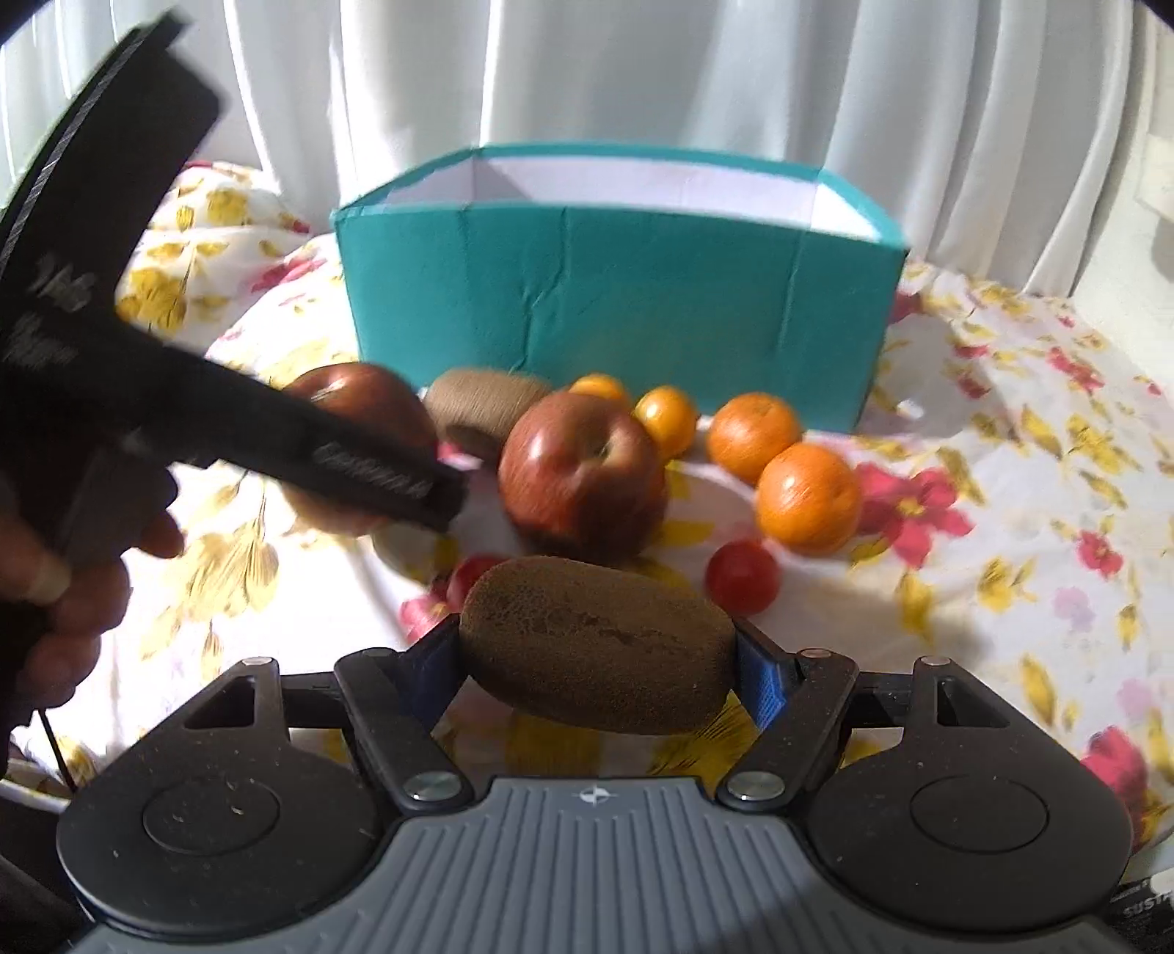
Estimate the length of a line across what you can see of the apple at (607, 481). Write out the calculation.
True span ≈ 6.2 cm
Opposite edges: (501, 459), (667, 494)
Span in the image = sqrt((667 - 501)^2 + (494 - 459)^2) = 170 px
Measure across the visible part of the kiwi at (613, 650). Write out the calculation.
True span ≈ 6.2 cm
Opposite edges: (461, 619), (733, 676)
Span in the image = sqrt((733 - 461)^2 + (676 - 619)^2) = 278 px
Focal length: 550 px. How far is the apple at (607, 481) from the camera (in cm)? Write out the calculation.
Depth = focal length * true span / span in the image = 550 * 6.2 / 170 = 20.1 cm
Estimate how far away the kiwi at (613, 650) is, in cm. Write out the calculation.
Depth = focal length * true span / span in the image = 550 * 6.2 / 278 = 12.3 cm
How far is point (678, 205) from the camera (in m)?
0.391
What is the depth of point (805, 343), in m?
0.245
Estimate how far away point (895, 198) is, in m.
0.467
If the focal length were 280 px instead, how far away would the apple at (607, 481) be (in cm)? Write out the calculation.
Depth = focal length * true span / span in the image = 280 * 6.2 / 170 = 10.2 cm
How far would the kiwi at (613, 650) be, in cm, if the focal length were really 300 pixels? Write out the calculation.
Depth = focal length * true span / span in the image = 300 * 6.2 / 278 = 6.7 cm
